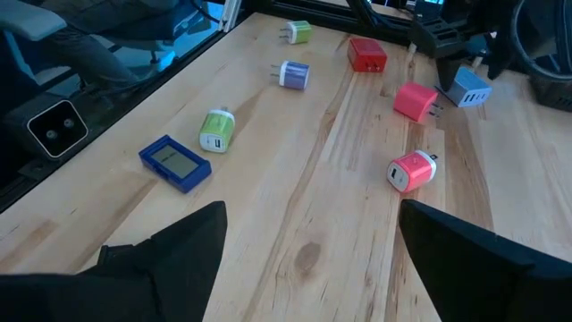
Could you tell me how long the pink charger at (412, 170) is in the real world? (in metres) 0.047
need width of the blue display
(in metres) 0.035
With the gripper opened to 0.04 m, will the red block at (366, 54) fit between the fingers? (Y/N) N
Which is further into the scene, the red block at (366, 54) or the blue display? red block
will need to grip the pink charger at (412, 170), how wide is it
(in metres) 0.033
Straight-line distance, the blue display at (167, 157) to the red block at (366, 54)? (in metres) 0.313
